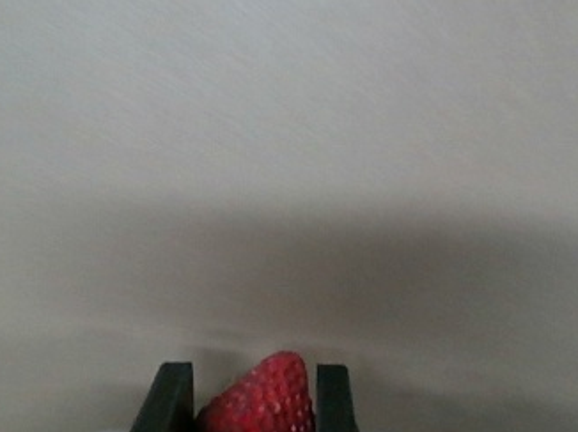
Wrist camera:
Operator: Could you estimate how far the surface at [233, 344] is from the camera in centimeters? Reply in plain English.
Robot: Roughly 18.5 cm from the viewpoint.
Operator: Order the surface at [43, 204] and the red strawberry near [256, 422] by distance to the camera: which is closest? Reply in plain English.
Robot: Looks like the red strawberry near [256, 422].
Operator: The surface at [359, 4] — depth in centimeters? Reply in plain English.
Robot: It's 17.0 cm away.
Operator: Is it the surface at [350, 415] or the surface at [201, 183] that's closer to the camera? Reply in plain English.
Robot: That's the surface at [350, 415].
